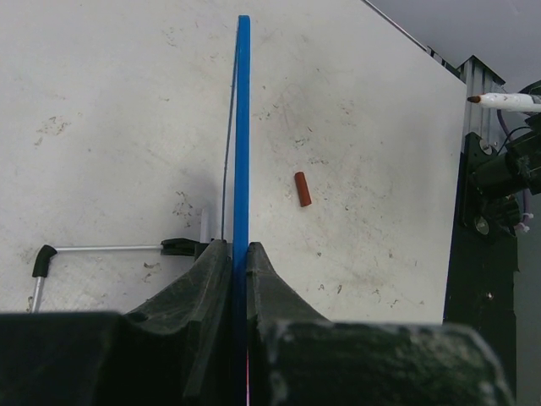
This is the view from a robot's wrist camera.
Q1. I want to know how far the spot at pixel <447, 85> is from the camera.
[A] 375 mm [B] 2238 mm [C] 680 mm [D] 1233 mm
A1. C

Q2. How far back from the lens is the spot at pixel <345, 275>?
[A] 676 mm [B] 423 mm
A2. B

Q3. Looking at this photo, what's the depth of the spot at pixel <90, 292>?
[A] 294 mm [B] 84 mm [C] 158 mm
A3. A

